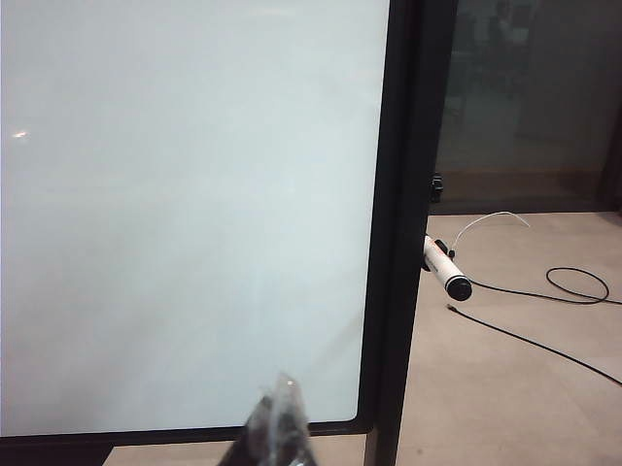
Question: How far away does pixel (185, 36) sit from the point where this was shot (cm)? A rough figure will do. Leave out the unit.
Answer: 26

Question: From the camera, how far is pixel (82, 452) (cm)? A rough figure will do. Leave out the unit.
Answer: 38

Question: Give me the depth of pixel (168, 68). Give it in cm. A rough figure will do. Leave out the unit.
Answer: 26

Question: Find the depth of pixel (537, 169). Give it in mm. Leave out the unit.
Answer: 2533

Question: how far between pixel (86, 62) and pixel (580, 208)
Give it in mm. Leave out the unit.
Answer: 2937

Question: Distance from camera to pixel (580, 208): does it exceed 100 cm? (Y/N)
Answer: Y

